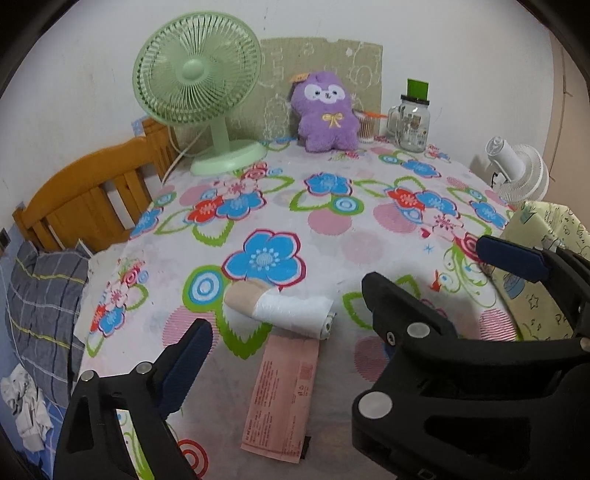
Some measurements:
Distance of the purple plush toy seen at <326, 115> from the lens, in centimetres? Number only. 40.5
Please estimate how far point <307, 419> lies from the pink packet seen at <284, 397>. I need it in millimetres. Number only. 22
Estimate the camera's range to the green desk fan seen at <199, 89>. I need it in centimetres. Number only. 25.4
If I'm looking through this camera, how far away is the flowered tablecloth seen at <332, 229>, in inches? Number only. 10.3
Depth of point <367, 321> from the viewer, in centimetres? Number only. 17.8
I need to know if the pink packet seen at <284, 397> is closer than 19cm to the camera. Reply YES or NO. YES
